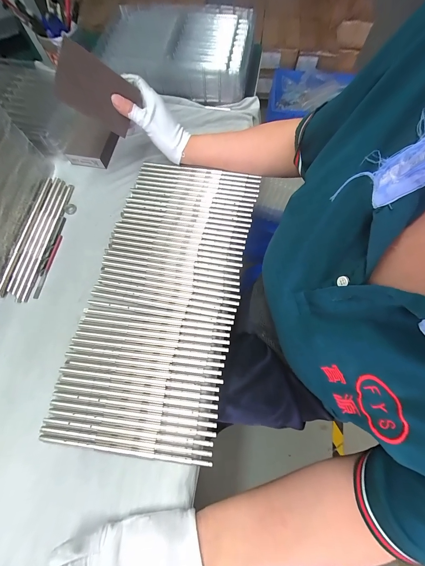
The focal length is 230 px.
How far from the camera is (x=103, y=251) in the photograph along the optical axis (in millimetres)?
363

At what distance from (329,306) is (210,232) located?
21.8cm

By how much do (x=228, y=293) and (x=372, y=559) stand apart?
12.00 inches

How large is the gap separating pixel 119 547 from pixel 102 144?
53.3cm

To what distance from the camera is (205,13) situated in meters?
0.430

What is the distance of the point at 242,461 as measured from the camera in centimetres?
86.1

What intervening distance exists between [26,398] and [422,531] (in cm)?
44.1

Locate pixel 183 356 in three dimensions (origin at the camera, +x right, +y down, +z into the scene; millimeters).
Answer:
(-39, 98, 306)

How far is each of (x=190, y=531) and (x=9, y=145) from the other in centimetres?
55.2

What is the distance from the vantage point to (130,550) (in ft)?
0.746

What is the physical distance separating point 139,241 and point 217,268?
134 millimetres

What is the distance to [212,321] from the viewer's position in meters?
0.319

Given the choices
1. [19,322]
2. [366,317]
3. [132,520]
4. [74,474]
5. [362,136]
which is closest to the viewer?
[366,317]

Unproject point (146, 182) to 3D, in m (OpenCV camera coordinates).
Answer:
(-0.115, -0.174, 0.396)

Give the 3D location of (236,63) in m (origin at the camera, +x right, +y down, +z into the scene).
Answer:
(0.044, -0.399, 0.413)

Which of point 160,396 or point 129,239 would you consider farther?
point 129,239

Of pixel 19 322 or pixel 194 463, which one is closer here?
pixel 194 463

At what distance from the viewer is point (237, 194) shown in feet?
1.255

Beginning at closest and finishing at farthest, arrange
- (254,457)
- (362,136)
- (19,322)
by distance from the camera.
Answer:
(362,136)
(19,322)
(254,457)

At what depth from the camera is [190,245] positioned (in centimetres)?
35.7

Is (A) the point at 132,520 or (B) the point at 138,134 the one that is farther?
(B) the point at 138,134

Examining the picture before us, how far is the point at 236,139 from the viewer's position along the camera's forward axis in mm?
362

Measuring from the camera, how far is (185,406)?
0.286 m
